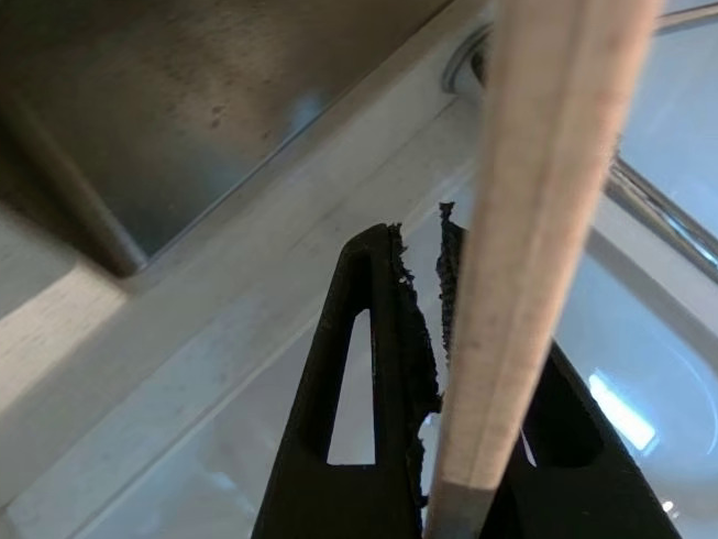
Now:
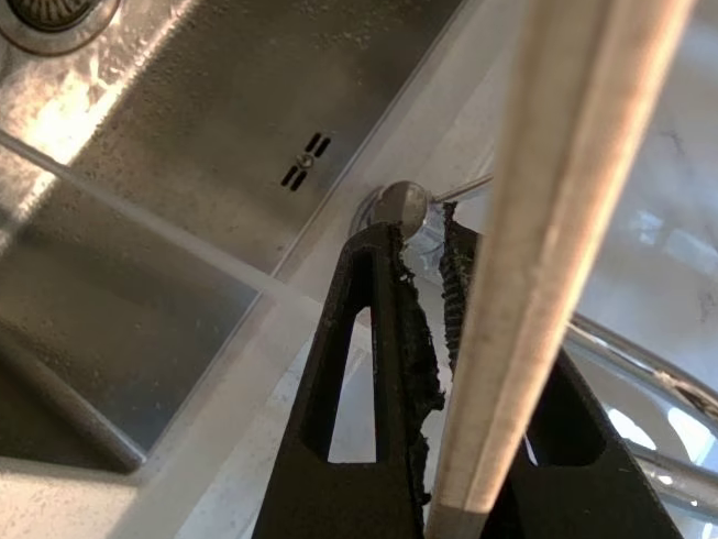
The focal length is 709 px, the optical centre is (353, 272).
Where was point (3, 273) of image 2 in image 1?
[14, 6]
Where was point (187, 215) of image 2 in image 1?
out of view
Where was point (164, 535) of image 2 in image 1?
[141, 368]
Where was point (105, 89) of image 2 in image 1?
out of view
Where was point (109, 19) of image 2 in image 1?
out of view
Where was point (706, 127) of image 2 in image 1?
out of view
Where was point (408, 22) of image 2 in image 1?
out of view
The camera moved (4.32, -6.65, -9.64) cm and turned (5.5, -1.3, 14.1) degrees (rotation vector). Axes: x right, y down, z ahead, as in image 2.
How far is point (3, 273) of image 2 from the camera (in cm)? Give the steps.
Same point in image 1: (14, 6)
Lens distortion: small
Without the rotation = (14, 6) rotated by (-5.5, 1.3, -14.1) degrees = (-3, 167)
Parallax in y = 167 - 273 = -106 px
Pixels from centre = 167 - 272 = -105 px
Depth = (focal length · move down - pixels from centre · move ahead) / parallax = (709 · (-6.65) - (-105) · (-9.64)) / (-106) = (-4714.85 - 1012.2) / (-106) = -5727.05 / (-106) = 54.0 cm
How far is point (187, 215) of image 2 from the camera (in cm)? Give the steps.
Same point in image 1: out of view, so can't triangulate
Depth ≈ 53.3 cm
